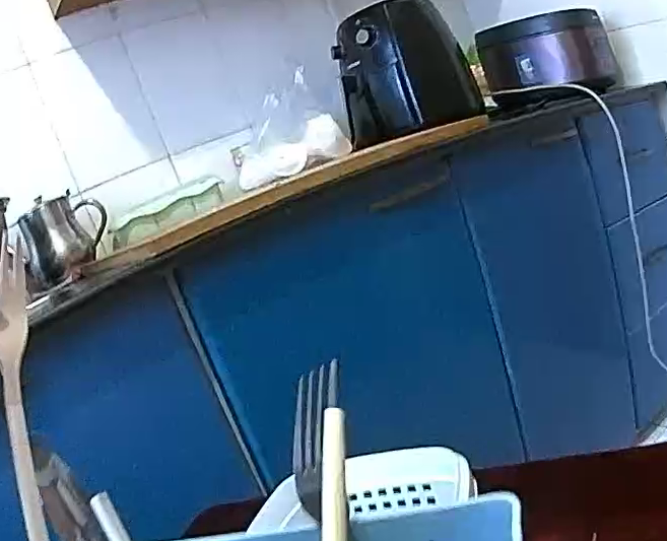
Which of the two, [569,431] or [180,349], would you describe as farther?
[569,431]

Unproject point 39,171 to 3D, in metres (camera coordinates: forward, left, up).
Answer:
(1.095, 0.553, 0.217)

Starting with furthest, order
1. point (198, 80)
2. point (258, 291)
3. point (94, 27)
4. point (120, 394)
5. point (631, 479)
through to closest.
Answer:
point (198, 80), point (94, 27), point (258, 291), point (120, 394), point (631, 479)

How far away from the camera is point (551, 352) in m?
1.083

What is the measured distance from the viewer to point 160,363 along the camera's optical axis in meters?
0.699

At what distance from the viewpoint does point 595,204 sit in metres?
1.168

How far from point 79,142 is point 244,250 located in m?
0.587

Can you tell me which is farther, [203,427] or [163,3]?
[163,3]

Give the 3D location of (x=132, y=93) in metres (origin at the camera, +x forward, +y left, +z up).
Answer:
(1.198, 0.399, 0.378)

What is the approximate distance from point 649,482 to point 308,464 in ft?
0.919

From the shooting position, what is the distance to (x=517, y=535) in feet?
0.616

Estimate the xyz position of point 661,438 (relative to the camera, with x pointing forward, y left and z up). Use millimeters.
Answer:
(1276, -773, -355)

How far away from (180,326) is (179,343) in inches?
0.80

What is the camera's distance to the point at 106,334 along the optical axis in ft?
2.185

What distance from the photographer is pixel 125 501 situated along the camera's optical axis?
0.662 metres

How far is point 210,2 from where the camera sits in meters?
1.297

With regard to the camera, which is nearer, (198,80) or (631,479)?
(631,479)

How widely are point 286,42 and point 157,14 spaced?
1.000 feet

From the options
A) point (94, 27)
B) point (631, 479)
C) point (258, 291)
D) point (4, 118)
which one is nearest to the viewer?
point (631, 479)

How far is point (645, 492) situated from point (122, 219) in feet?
3.244

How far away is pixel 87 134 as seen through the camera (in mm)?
1149

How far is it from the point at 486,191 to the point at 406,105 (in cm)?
26.8

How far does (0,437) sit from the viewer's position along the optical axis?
591 millimetres
